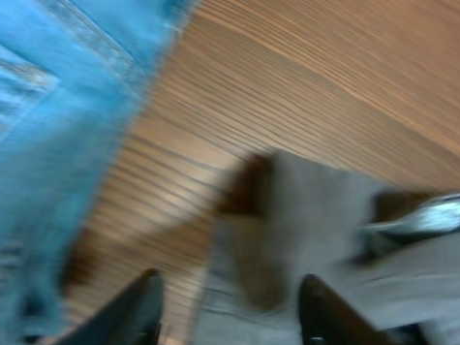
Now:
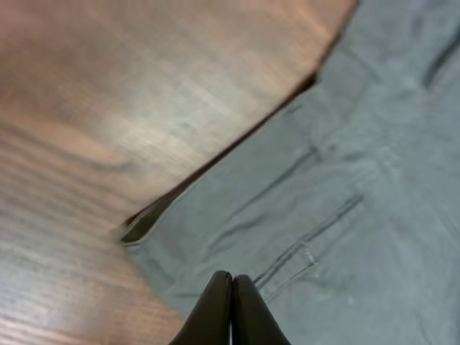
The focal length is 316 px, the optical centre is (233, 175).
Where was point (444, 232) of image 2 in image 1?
out of view
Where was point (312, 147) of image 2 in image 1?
out of view
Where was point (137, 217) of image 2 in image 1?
out of view
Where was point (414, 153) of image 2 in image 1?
out of view
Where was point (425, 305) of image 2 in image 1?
out of view
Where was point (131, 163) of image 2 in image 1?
out of view
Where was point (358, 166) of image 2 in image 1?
out of view
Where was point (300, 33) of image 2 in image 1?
out of view
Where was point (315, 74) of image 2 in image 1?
out of view
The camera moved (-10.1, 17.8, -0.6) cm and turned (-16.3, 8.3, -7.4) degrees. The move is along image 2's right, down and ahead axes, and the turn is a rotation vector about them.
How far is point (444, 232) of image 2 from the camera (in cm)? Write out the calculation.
Match in image 1: out of view, so can't triangulate
Depth by eye: about 33.5 cm
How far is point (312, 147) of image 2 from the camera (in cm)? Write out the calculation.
Match in image 1: out of view, so can't triangulate
Depth by eye: about 25.2 cm
